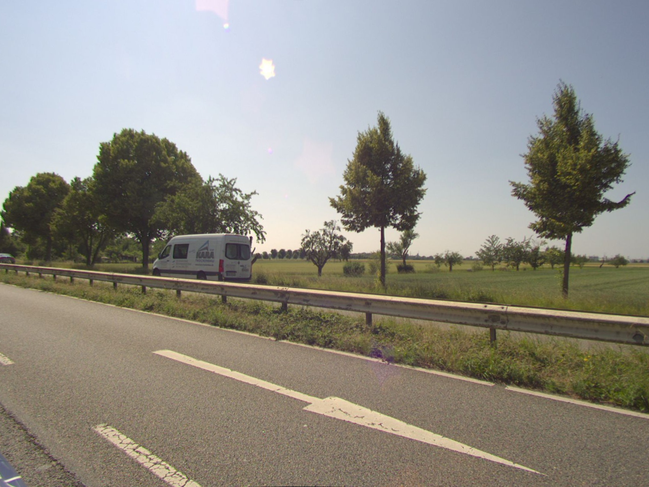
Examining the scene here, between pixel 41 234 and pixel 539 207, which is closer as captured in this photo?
pixel 539 207

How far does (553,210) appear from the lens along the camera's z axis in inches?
754

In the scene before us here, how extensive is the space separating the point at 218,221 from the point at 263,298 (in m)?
22.3

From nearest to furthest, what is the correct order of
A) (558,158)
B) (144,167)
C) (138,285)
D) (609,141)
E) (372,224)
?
(138,285)
(609,141)
(558,158)
(372,224)
(144,167)

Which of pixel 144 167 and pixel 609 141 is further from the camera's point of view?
pixel 144 167

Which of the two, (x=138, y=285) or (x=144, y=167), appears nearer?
(x=138, y=285)

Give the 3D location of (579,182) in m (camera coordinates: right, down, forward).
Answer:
(9.96, -2.34, 16.48)

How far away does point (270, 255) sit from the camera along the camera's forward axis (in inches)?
743

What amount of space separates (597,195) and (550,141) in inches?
122

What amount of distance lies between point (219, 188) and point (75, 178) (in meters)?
18.3

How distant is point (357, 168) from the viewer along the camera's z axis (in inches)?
910

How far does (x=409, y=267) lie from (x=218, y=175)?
114 feet

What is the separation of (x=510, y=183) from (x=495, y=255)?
63.3 m

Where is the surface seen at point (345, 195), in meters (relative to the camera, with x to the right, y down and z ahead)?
(1.31, -2.92, 25.63)

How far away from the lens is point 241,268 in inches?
688

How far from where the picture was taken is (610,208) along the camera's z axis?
17062mm

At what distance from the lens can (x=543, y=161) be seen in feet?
59.7

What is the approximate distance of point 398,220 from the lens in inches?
984

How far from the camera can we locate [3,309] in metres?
10.0

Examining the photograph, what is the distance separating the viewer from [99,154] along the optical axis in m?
40.2

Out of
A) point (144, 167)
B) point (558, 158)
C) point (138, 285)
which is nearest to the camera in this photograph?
point (138, 285)

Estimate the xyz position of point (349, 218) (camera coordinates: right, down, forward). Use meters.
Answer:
(1.41, -1.40, 23.98)

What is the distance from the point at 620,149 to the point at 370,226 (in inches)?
452
